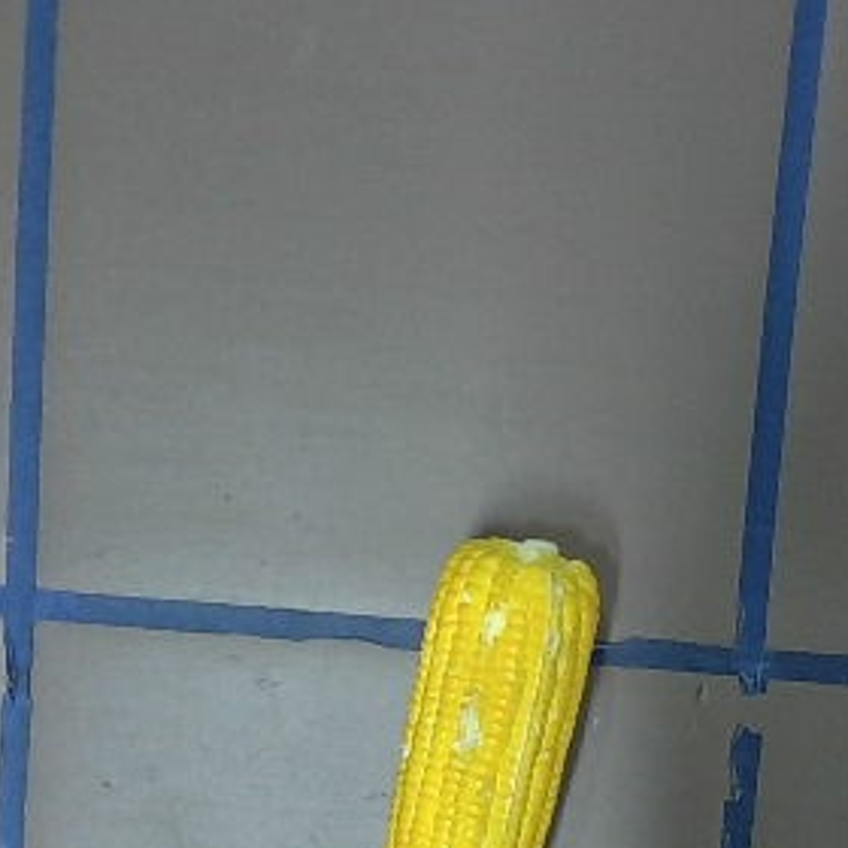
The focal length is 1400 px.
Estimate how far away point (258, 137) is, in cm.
44.5
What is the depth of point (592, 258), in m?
0.448
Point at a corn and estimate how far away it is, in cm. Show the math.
Location: (519, 607)
Opposite edges: (396, 808), (543, 841)
Apparent size = √((543 − 396)² + (841 − 808)²) = 151 px
Real size ≈ 4.6 cm
Distance from the camera = focal length × real size / apparent size = 1400 × 4.6 / 151 = 42.6 cm
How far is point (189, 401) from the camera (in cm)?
45.3
